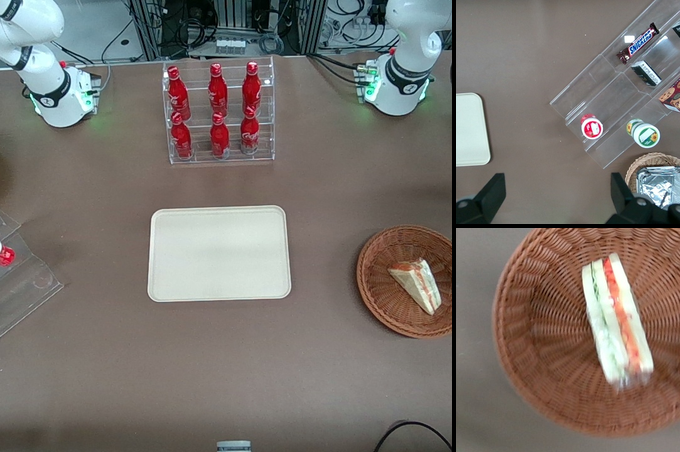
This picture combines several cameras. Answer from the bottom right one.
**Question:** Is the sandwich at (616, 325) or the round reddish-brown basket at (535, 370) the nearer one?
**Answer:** the sandwich

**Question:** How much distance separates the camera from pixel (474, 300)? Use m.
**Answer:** 0.419 metres

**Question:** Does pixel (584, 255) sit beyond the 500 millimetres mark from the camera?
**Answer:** no

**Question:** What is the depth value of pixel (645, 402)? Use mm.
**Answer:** 401 millimetres

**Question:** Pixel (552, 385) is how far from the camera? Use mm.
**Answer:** 417 millimetres

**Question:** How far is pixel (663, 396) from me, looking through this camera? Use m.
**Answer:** 0.392 metres

